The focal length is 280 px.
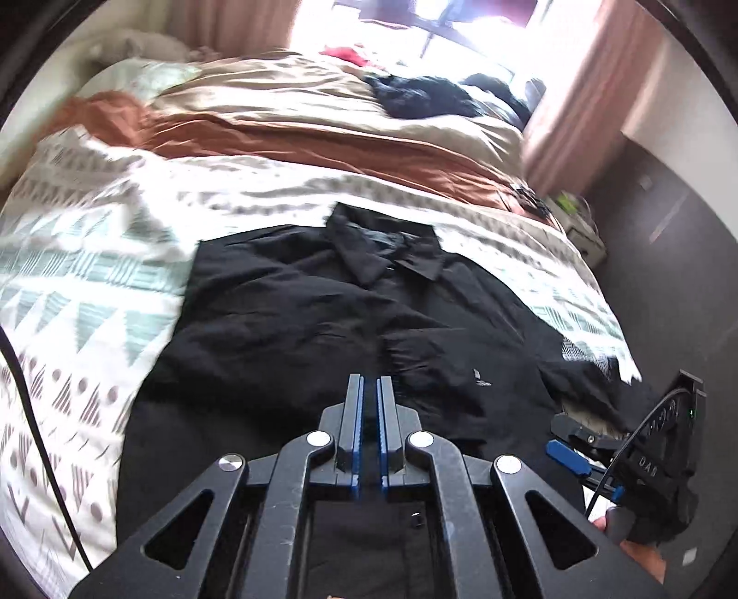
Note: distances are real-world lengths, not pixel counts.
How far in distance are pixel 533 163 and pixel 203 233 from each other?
152.9 centimetres

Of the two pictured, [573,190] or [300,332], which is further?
[573,190]

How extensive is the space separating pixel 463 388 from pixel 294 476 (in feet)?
0.809

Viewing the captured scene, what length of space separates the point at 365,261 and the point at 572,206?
1458 mm

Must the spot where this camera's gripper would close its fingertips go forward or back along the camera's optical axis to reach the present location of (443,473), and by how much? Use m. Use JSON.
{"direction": "back", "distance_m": 0.070}

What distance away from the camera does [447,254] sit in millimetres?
439

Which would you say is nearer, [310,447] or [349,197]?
[310,447]

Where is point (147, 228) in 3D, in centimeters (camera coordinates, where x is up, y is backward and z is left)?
(11.7, -29.6, 30.4)

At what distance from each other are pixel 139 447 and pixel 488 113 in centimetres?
156.0

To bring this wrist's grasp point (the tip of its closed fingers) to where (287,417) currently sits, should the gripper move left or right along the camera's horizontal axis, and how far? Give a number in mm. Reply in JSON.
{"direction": "left", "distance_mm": 66}

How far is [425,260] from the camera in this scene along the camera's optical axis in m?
0.410

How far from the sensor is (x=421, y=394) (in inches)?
10.36

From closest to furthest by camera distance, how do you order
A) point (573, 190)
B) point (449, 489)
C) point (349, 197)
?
1. point (449, 489)
2. point (349, 197)
3. point (573, 190)

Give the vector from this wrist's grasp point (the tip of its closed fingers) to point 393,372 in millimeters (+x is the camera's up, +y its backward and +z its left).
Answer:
(-23, -141, -26)

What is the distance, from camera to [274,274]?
11.40 inches

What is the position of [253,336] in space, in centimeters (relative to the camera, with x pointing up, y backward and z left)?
(-2.1, -23.7, 9.9)

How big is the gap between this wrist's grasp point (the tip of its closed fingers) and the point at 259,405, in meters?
0.129

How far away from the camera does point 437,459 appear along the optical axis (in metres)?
0.065

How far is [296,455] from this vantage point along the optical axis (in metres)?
0.068

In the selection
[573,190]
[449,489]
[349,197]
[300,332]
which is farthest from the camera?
[573,190]

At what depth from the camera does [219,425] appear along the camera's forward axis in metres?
0.196

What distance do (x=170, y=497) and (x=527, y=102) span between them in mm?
1973

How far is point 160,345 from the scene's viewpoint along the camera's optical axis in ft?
0.747

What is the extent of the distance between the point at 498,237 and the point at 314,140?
464 mm

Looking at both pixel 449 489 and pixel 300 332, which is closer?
pixel 449 489

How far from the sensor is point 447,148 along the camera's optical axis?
0.687 metres

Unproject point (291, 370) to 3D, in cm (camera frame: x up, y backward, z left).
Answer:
(-4.9, -23.2, 6.3)
